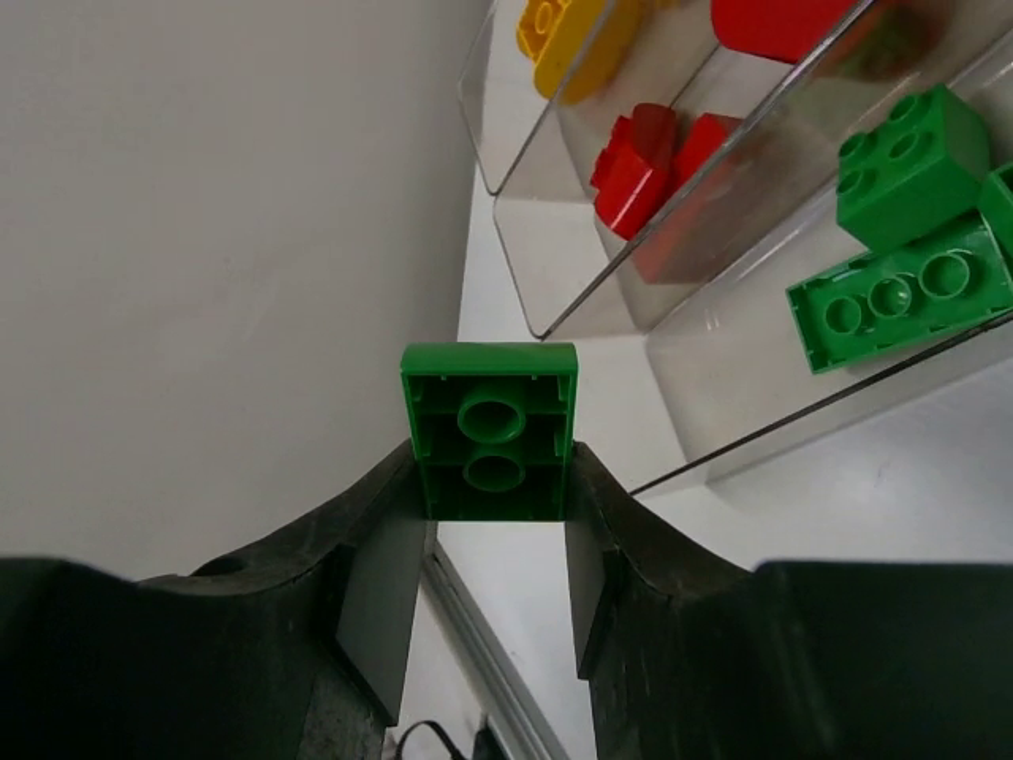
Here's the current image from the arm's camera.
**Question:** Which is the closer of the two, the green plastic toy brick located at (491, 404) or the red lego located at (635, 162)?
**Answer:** Pretty sure it's the green plastic toy brick.

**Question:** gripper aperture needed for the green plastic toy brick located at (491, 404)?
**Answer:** Roughly 3.0 centimeters.

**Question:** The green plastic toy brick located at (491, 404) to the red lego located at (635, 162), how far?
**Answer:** Best guess: 15.0 centimeters.

